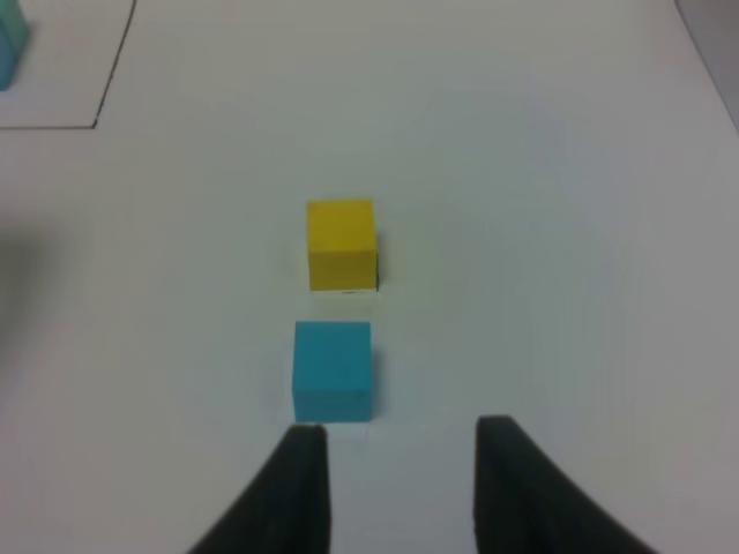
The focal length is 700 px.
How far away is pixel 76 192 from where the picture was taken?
1.543ft

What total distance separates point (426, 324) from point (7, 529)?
24.0cm

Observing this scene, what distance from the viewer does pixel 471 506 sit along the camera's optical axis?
0.354 m

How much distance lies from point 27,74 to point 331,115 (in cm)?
23.4

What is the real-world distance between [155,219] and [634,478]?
0.324 metres

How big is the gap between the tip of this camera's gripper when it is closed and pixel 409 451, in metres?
0.259

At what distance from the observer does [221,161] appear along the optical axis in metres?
0.494

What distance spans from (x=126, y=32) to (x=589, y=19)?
1.283 ft

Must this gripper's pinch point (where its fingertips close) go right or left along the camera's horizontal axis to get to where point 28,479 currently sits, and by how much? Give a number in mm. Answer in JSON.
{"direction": "left", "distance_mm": 173}

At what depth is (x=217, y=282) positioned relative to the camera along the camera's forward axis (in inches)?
17.00

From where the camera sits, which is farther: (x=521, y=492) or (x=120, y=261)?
(x=120, y=261)

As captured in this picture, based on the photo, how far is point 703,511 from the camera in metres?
0.358

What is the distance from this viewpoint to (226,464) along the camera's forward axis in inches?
14.27

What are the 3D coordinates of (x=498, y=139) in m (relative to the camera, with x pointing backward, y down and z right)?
(-0.521, -0.103, 0.093)

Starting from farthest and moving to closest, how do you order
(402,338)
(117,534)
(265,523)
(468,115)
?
(468,115), (402,338), (117,534), (265,523)

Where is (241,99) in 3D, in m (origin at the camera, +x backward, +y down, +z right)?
(-0.534, -0.135, -0.098)

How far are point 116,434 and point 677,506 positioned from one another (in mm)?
290

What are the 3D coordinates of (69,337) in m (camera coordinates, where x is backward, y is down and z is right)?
(-0.403, 0.034, -0.172)

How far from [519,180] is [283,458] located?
0.421m

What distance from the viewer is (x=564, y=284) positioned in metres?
0.442

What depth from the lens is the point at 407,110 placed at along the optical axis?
536 mm

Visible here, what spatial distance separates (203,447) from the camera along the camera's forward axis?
36.8cm

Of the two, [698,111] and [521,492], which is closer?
[521,492]

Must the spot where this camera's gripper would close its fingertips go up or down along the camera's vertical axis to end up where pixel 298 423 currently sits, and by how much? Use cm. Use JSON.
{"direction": "down", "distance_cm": 4.8}

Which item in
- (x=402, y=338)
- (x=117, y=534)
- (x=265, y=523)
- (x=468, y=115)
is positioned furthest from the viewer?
(x=468, y=115)

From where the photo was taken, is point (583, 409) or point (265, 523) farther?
point (583, 409)

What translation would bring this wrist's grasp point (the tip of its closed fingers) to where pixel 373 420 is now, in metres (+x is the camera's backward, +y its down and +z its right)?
(-0.261, 0.048, -0.002)
